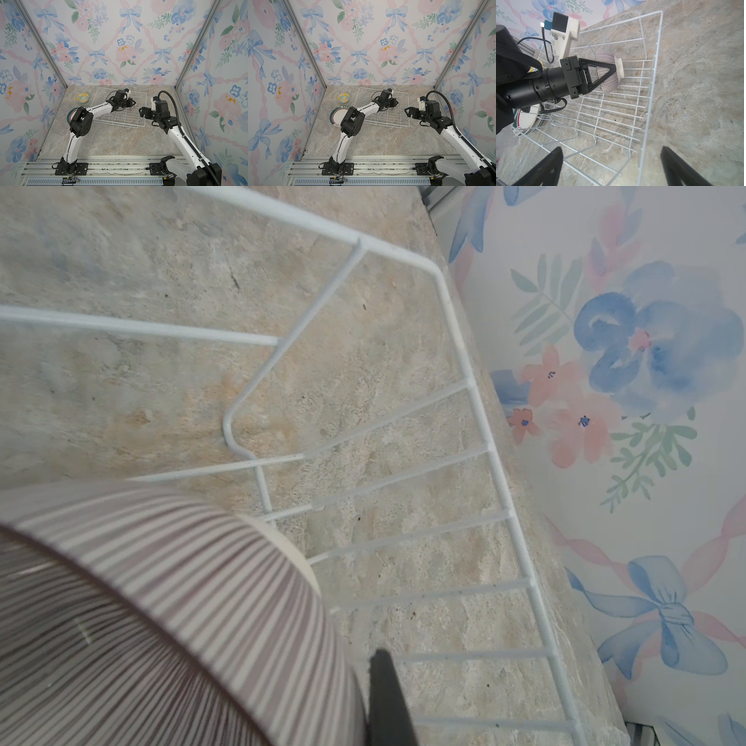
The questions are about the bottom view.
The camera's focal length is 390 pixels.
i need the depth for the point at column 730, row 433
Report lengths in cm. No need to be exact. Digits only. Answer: 42
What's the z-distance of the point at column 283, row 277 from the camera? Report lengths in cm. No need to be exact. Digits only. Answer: 26
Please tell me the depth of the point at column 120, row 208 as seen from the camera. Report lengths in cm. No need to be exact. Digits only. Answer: 19
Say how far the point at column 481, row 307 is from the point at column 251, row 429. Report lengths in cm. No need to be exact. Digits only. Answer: 43
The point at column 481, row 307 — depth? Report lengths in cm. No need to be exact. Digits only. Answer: 54
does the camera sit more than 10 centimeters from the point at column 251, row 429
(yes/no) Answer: Yes
